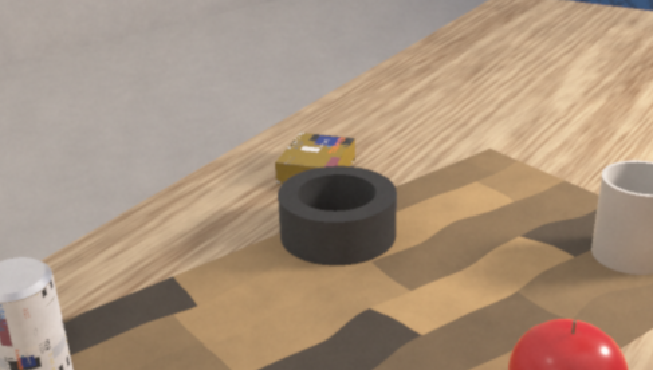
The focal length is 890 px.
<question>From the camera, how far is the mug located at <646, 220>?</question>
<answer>785 millimeters.</answer>
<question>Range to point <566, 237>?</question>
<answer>869 millimeters.</answer>
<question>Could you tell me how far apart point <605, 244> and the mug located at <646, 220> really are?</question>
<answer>46 millimeters.</answer>
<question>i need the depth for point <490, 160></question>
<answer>1021 millimeters.</answer>
